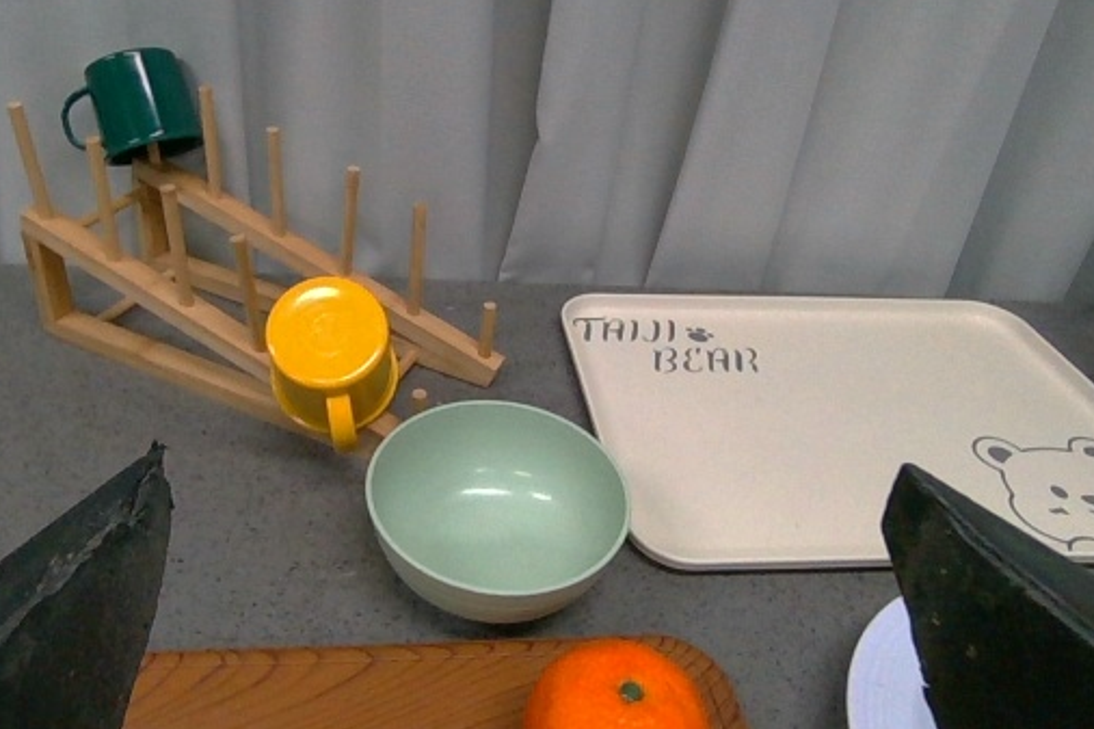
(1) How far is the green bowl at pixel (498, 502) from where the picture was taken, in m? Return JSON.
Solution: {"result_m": 0.499}
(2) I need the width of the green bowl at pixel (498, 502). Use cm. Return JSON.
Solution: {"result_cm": 13.2}
